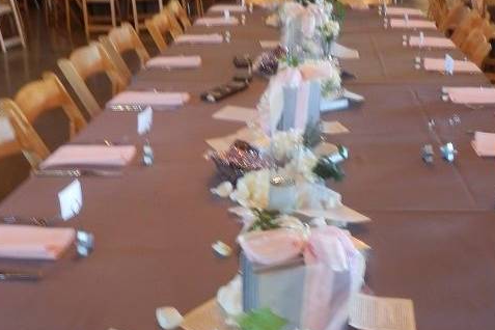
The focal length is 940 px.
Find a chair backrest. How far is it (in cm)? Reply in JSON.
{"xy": [34, 108], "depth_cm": 259.1}
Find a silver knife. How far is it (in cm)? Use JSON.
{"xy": [76, 172], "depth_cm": 220.3}
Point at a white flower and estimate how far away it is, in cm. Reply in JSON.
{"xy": [252, 189], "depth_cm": 190.8}
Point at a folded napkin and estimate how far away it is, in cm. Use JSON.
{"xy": [90, 156], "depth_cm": 226.7}
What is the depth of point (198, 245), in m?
1.910
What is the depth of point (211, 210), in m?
2.034
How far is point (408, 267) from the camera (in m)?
1.839
